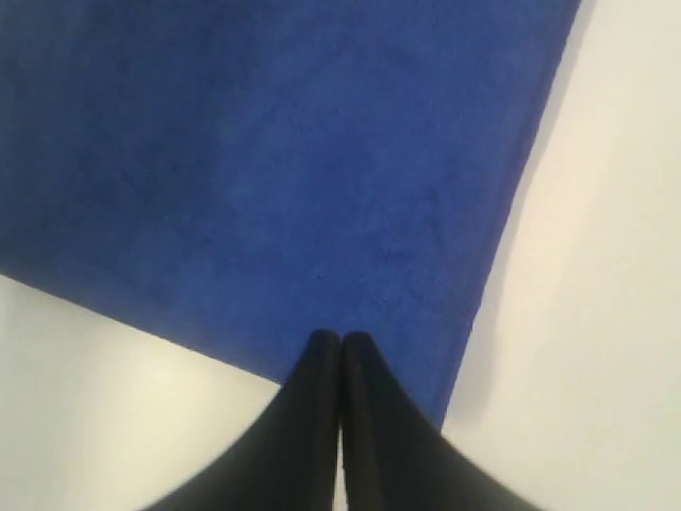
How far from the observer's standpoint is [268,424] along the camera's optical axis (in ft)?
0.257

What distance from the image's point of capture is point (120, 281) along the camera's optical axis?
0.248 metres

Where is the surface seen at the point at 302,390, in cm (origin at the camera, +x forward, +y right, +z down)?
(8.9, -0.6, 2.7)

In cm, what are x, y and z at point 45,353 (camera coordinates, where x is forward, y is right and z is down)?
(27.0, -15.0, 6.2)

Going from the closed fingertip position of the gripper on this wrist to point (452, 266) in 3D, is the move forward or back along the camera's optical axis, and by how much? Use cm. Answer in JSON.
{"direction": "forward", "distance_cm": 8.0}

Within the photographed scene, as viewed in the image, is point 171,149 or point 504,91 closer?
point 504,91

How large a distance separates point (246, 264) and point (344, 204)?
5.2 cm

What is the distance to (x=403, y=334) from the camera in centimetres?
20.8

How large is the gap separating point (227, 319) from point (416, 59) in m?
0.135

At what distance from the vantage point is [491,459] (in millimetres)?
203

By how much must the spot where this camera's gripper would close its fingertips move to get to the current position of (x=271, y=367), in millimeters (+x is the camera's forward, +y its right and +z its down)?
(108, -29, 27)

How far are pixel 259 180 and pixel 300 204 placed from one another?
21 millimetres

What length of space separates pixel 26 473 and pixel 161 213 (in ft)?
0.545

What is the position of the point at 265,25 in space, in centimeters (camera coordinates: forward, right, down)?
(21.6, -3.0, -8.5)

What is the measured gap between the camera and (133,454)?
257 millimetres

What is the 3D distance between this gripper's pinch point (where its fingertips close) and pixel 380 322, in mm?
92

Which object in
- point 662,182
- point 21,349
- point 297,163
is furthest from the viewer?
point 21,349

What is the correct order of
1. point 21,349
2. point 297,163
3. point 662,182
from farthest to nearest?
1. point 21,349
2. point 297,163
3. point 662,182

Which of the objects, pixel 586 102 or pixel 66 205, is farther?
pixel 66 205

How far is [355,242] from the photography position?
0.212m

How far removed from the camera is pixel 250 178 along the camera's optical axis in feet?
0.734

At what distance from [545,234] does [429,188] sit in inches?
1.77

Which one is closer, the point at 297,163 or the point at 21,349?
the point at 297,163

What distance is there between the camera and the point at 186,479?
0.817 ft

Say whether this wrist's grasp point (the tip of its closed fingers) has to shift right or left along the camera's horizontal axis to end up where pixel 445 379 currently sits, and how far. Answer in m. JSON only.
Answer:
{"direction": "right", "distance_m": 0.042}

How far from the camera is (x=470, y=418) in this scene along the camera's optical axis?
204 mm

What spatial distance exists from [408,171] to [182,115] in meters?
0.104
